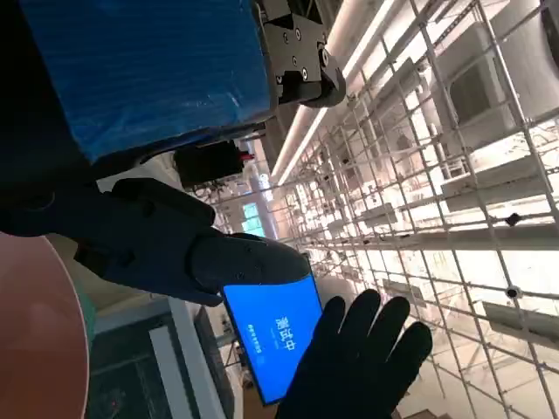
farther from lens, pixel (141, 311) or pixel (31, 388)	Pixel (141, 311).
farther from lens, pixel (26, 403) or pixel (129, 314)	Pixel (129, 314).
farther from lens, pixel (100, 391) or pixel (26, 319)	Pixel (100, 391).
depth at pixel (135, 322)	1.167 m.
